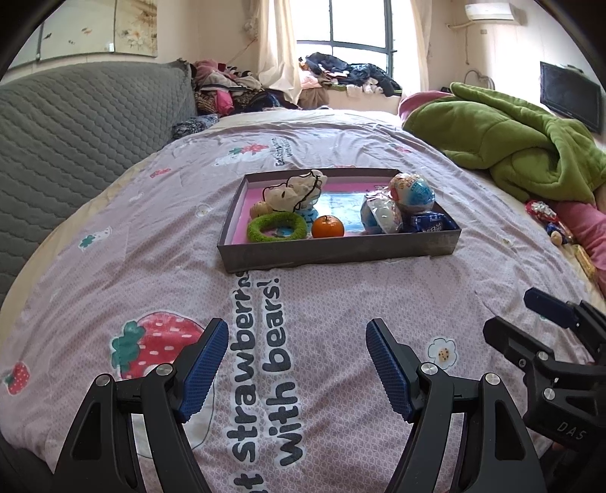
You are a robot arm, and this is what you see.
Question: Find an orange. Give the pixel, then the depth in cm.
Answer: (328, 226), 26.4 centimeters

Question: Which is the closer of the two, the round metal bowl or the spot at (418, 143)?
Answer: no round metal bowl in this image

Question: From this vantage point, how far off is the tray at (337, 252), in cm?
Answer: 25.4

